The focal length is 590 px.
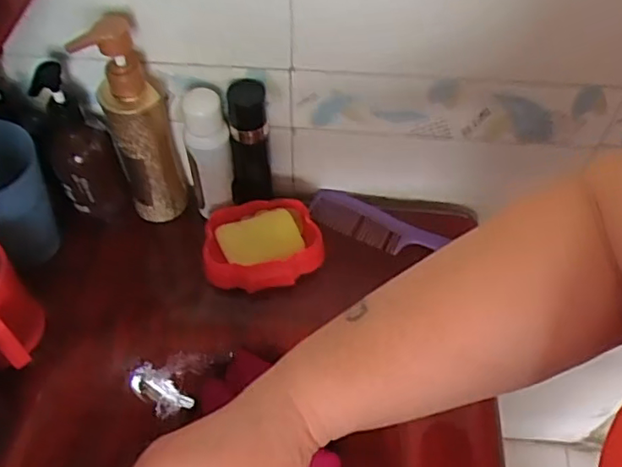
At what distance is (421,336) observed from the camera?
305 mm

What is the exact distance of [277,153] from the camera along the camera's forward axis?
0.616 m

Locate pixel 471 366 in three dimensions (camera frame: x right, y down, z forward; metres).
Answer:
(0.086, 0.071, 0.315)

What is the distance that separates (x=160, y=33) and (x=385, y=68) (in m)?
0.198

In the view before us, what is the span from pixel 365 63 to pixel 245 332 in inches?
10.89

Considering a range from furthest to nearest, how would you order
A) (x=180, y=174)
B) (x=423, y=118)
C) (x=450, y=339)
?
(x=180, y=174) → (x=423, y=118) → (x=450, y=339)

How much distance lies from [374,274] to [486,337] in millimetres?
293

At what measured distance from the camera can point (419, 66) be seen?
51.6 cm

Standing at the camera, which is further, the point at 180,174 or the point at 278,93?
the point at 180,174

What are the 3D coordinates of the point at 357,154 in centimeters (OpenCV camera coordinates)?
(4.8, -8.1, 60.7)

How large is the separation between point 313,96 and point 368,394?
327 millimetres

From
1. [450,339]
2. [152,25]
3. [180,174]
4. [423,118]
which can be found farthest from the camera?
[180,174]

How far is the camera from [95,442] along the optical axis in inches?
21.49

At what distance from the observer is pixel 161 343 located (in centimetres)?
57.7

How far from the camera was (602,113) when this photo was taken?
0.541 metres

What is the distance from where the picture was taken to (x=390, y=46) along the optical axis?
50.0cm

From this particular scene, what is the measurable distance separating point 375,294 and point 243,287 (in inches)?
10.77

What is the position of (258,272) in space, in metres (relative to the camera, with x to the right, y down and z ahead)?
(-0.052, 0.038, 0.577)

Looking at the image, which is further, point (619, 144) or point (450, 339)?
point (619, 144)

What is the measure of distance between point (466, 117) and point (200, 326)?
12.88 inches

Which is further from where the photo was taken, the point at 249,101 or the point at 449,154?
the point at 449,154

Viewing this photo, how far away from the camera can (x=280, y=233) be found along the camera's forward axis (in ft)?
1.992

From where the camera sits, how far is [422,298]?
1.041 ft
